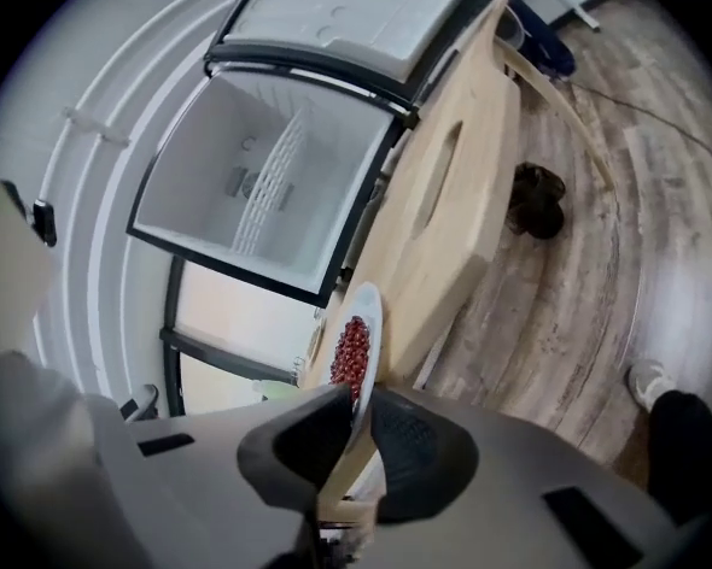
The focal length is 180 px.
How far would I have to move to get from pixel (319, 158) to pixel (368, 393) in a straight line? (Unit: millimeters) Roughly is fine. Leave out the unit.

573

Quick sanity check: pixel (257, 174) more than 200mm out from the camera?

yep

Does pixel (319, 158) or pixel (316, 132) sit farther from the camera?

pixel (319, 158)

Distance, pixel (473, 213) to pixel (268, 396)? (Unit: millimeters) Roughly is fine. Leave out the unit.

592

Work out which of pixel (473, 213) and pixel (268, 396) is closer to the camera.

pixel (473, 213)

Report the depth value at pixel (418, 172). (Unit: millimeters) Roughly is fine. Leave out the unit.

176

